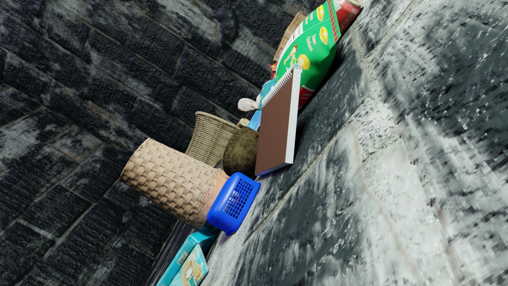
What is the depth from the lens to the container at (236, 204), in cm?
73.1
